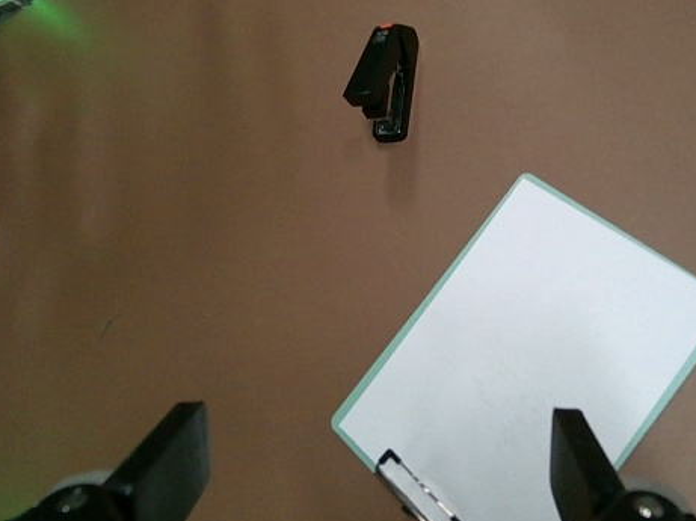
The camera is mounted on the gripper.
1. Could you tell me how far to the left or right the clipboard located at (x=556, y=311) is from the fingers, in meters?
0.133m right.
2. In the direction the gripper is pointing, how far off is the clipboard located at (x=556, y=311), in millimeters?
350mm.
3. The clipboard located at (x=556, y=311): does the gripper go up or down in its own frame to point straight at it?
Down.
